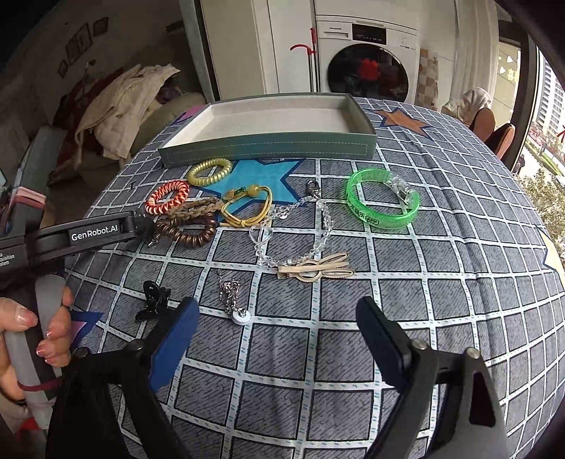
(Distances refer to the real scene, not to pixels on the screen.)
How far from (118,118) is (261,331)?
1206mm

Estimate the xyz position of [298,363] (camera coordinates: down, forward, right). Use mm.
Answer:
(75, 118, 13)

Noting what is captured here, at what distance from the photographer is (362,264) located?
0.508ft

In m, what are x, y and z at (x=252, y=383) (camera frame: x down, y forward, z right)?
(0.087, 0.112, -0.015)

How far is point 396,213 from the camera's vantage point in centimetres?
18.4

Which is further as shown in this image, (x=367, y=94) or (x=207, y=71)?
(x=367, y=94)

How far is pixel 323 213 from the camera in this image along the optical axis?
0.188 meters

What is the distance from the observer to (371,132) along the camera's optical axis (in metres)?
0.234

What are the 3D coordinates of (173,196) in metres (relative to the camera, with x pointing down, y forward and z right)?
(-0.054, 0.236, -0.124)

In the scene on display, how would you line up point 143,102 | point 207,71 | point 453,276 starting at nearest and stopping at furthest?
point 453,276
point 143,102
point 207,71

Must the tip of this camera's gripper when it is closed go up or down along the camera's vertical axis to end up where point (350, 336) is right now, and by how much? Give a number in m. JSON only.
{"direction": "down", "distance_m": 0.024}

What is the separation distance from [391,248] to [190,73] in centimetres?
140.8

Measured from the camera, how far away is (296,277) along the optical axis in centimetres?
15.5

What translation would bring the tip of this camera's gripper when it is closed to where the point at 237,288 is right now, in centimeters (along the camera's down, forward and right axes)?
(-0.2, 2.4, -2.9)

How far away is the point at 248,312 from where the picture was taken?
13.9cm

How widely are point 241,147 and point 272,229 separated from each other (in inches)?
5.08

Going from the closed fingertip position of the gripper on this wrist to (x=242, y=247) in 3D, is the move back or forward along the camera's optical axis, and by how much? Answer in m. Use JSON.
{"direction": "forward", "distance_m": 0.047}

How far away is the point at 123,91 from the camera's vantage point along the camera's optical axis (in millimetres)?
724

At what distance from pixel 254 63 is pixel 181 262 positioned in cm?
108.5

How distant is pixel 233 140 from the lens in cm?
24.1

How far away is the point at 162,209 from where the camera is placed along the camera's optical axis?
0.696ft

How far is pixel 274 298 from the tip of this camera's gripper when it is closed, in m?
0.017

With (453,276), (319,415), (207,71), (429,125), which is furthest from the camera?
(207,71)

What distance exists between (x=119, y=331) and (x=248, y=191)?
0.588 ft

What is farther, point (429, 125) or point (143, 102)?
point (143, 102)

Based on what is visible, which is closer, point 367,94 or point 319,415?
point 319,415

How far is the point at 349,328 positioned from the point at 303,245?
0.074 metres
